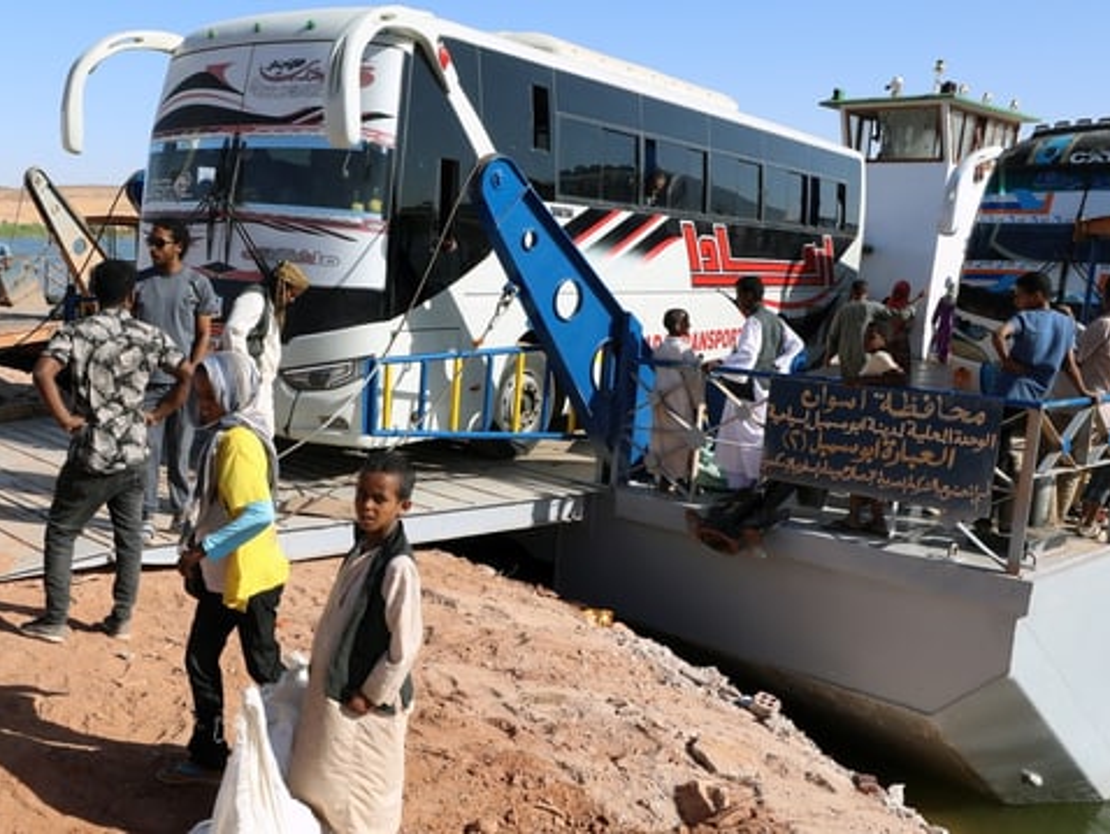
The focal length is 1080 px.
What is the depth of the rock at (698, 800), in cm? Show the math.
Endpoints: (674, 803), (731, 803)
True span ≈ 25.3 cm
Apparent span = 731 − 674 = 57 px
Distance = focal length × true span ÷ apparent span = 1080 × 25.3 ÷ 57 = 479.4 cm
